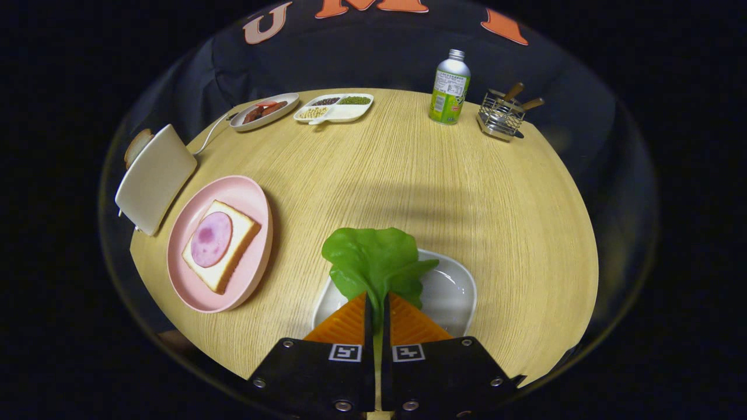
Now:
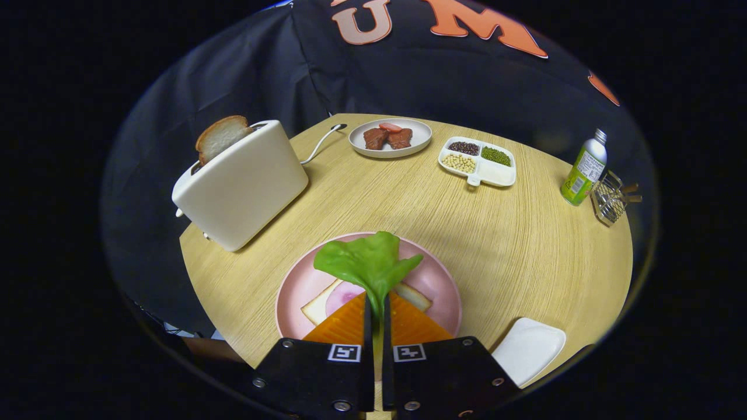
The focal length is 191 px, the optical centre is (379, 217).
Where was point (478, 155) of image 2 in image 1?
[335, 103]
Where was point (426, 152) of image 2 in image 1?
[292, 114]
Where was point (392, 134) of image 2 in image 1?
[267, 109]
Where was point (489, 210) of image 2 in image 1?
[330, 141]
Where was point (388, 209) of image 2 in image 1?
[245, 164]
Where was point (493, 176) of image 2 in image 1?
[342, 114]
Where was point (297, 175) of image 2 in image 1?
[187, 160]
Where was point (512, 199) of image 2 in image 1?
[360, 128]
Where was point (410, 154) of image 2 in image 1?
[276, 119]
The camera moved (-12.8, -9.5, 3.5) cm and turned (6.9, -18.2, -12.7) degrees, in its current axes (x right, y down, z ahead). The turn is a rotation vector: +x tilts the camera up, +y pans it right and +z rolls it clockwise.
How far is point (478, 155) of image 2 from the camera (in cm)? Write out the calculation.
In image 1: (335, 103)
Lens distortion: too large to triangulate
Depth by eye ≈ 33.7 cm
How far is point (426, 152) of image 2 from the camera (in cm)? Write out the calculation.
In image 1: (292, 114)
Lens distortion: too large to triangulate
Depth by eye ≈ 39.1 cm
